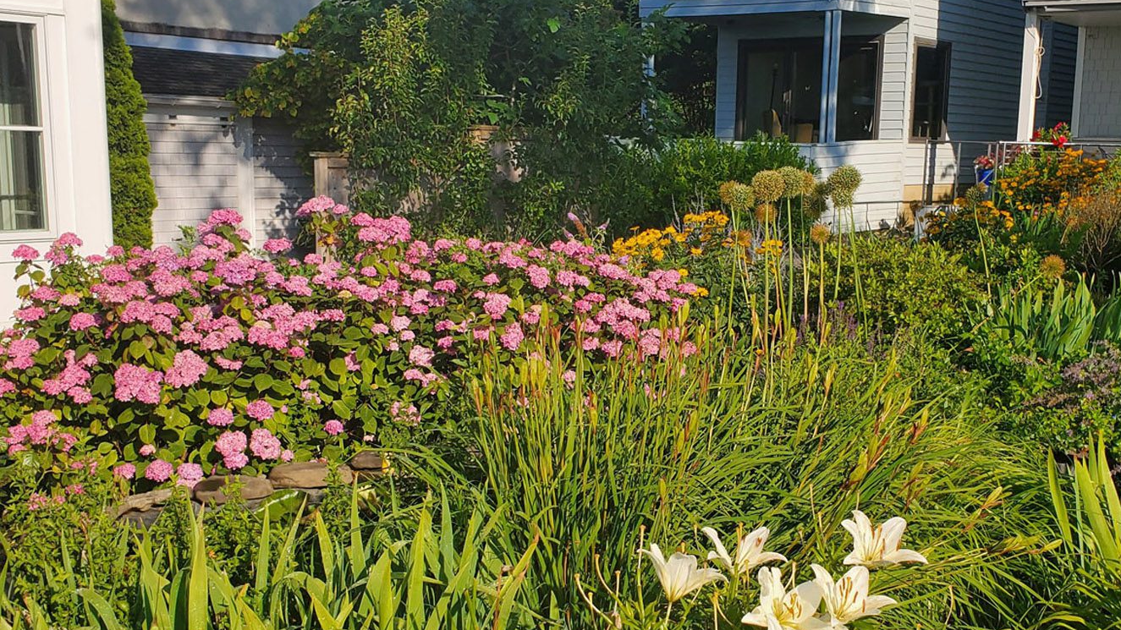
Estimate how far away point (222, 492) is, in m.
4.871
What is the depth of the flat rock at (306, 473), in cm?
498.4
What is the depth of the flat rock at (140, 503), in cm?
475.8
